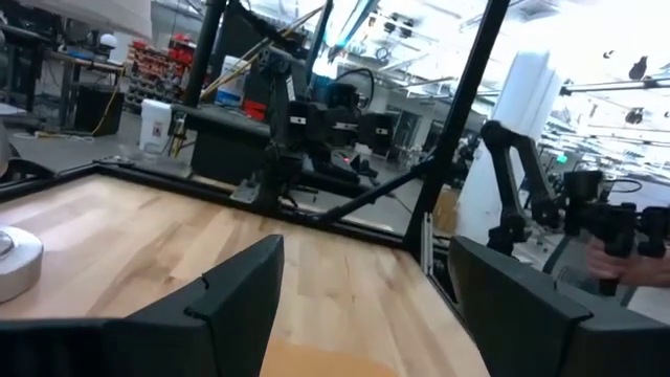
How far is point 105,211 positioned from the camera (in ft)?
1.70

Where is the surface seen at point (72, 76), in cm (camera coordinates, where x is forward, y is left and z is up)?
(313.0, 247.8, 107.2)

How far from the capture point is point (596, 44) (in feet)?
11.54

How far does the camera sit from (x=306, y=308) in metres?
0.42

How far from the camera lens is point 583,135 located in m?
3.73

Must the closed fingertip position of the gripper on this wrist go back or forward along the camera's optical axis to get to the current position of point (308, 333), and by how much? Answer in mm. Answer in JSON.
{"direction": "forward", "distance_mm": 269}

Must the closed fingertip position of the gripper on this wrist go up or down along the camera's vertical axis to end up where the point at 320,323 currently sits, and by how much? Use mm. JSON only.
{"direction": "down", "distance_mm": 136}

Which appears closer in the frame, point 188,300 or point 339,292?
point 188,300

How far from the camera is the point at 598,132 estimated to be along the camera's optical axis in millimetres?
3634

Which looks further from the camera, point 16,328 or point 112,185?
point 112,185

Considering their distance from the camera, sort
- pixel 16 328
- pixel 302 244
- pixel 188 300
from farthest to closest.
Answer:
pixel 302 244 > pixel 188 300 > pixel 16 328

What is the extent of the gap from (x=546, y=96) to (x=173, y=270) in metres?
4.29

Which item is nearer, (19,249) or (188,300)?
(188,300)

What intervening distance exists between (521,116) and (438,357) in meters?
4.14

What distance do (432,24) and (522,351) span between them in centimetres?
484.1

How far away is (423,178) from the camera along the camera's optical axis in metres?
0.80

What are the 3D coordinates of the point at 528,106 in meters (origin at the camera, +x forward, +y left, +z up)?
(3.820, -2.158, 0.970)

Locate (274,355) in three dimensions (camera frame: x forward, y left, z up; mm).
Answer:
(335, 63, -163)

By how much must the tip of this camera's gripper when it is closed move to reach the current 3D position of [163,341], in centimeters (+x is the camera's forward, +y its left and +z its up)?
(-6.5, 3.3, -0.1)

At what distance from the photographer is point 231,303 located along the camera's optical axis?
6.6 cm

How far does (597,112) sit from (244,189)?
13.959ft

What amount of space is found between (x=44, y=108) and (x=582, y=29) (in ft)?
17.60

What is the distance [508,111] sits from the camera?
395.5 cm

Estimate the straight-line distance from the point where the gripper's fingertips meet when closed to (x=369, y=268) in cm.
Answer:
47.0

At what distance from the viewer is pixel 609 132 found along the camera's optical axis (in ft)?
11.68

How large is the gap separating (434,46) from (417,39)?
0.25 metres

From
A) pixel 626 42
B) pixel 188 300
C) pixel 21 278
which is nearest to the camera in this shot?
pixel 188 300
